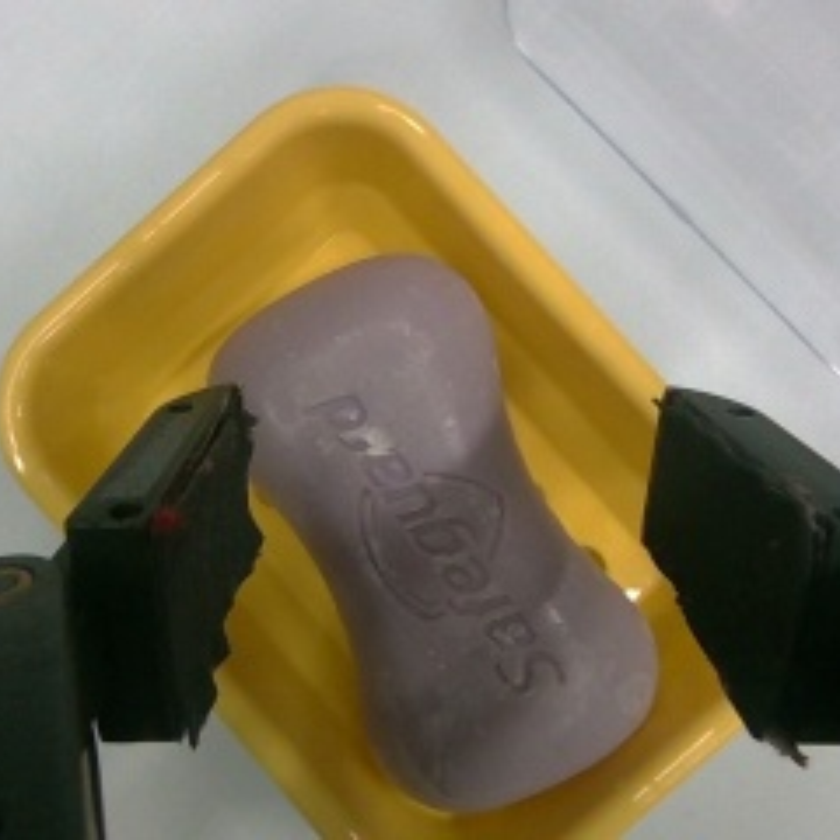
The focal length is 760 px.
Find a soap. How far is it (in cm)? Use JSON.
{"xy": [502, 642], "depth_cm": 11.6}
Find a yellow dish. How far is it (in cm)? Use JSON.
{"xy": [337, 183], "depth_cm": 14.3}
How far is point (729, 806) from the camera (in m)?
0.156
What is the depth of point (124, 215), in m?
0.165
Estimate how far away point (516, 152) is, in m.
0.162
